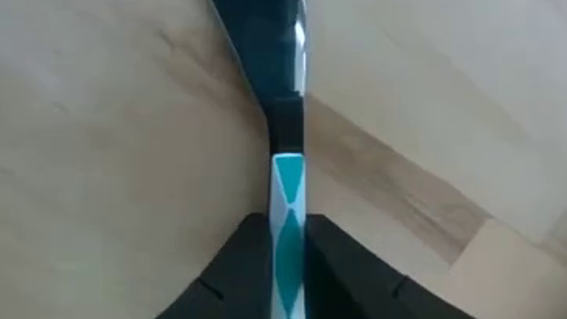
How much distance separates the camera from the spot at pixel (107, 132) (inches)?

The distance from the camera to the spot at pixel (107, 132) is 3.9 in.

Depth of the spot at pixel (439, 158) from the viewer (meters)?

From where the picture was taken, the spot at pixel (439, 158) is about 0.120 m away.

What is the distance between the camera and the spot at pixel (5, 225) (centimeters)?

The camera sees the spot at pixel (5, 225) at a depth of 9.8 cm.

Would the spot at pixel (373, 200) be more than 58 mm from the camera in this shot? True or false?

True

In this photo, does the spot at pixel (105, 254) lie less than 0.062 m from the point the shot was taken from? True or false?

False

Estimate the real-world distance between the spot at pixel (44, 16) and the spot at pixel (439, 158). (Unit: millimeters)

The estimated distance from the spot at pixel (439, 158) to the spot at pixel (44, 16) is 89 mm.

